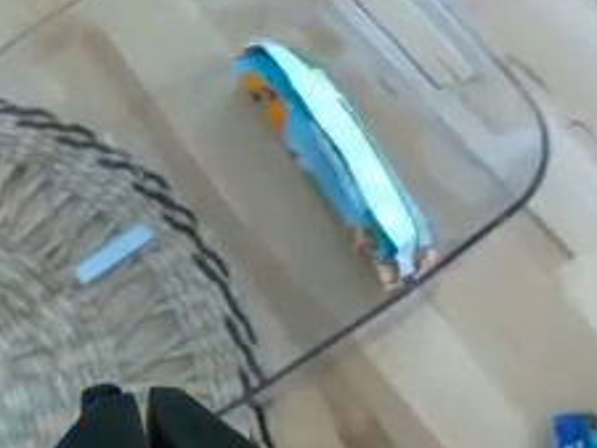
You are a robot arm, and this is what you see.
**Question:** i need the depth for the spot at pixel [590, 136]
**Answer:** Approximately 15.7 in.

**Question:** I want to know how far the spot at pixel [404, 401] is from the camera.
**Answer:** That's 14.3 in.

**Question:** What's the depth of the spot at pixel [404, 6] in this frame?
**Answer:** Somewhere near 16.8 in.

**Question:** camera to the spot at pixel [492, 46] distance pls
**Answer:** It's 16.4 in away.

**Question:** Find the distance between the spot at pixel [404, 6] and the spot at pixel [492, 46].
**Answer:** About 1.7 in, straight-line.

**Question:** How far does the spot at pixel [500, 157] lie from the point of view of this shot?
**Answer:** I'd estimate 15.7 in.

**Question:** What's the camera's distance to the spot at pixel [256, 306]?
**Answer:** 14.9 in, roughly.

